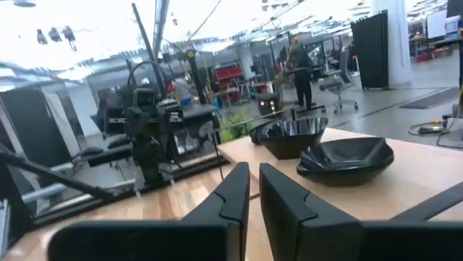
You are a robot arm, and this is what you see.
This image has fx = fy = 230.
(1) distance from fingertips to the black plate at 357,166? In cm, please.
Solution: 15.0
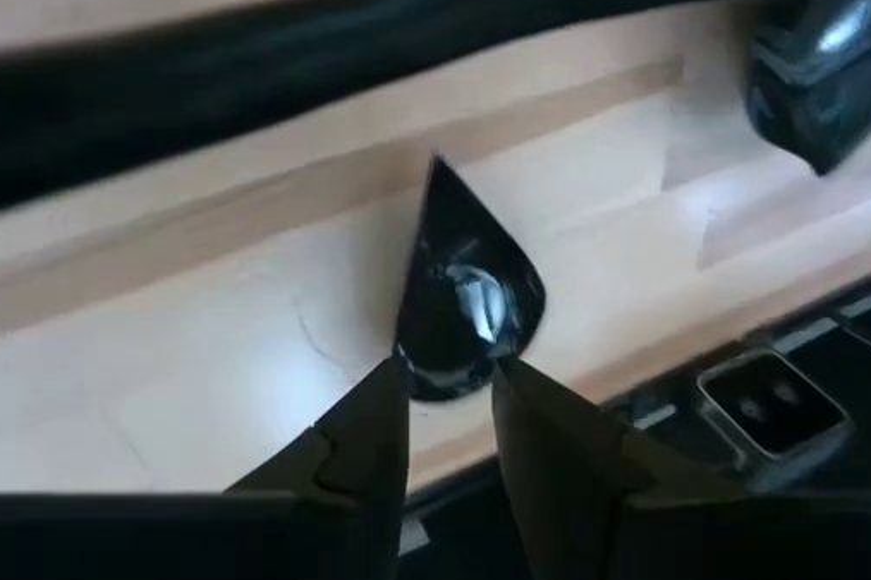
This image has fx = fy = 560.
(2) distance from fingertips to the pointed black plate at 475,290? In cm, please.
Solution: 3.6
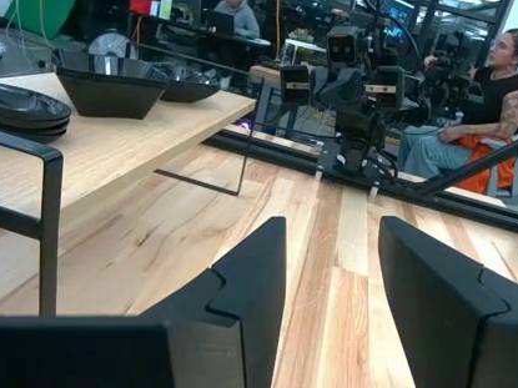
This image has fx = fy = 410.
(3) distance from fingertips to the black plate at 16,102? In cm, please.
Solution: 24.6
